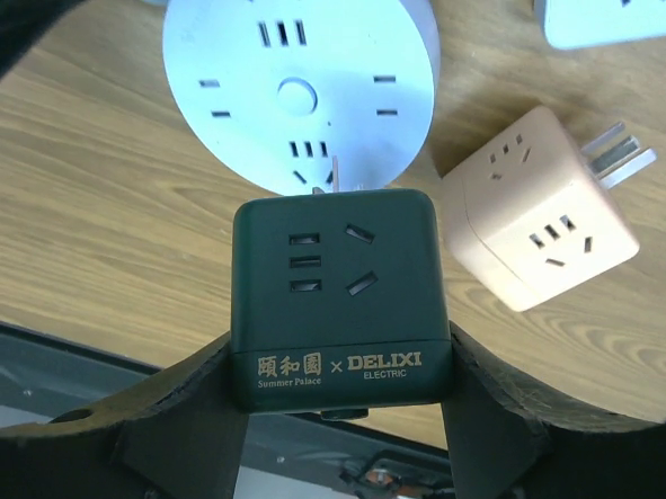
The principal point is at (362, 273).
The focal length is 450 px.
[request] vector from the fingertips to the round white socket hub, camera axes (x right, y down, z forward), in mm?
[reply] -22, -86, 9
